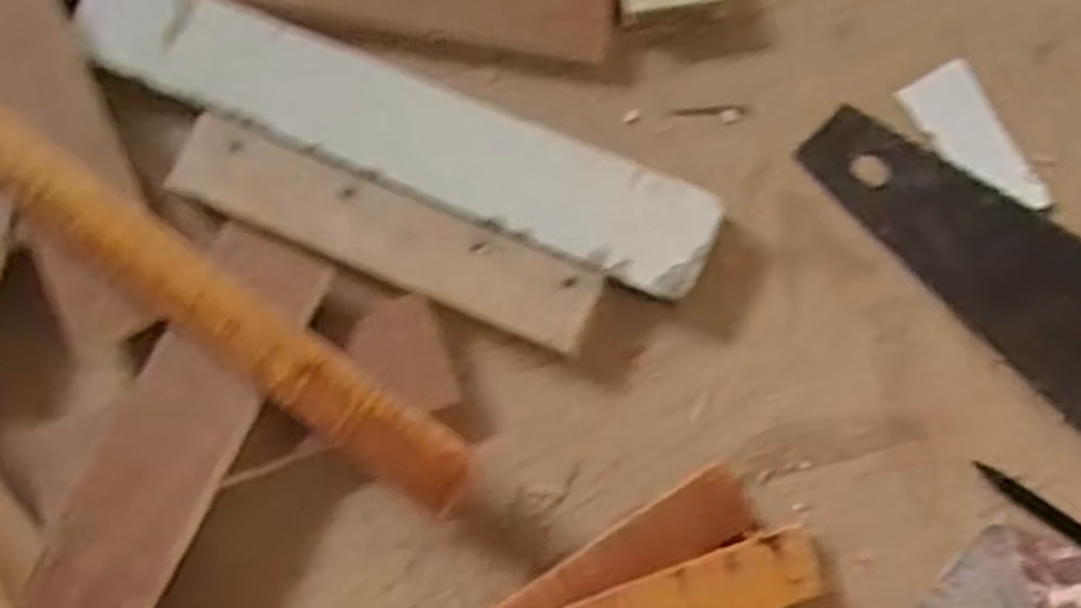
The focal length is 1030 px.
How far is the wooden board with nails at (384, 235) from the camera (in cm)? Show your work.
Opposite edges: (182, 147), (590, 319)
Real size ≈ 20.4 cm
Size in the image = sqrt((590 - 182)^2 + (319 - 147)^2) = 443 px
Distance from the camera = focal length * real size / size in the image = 1030 * 20.4 / 443 = 47.4 cm
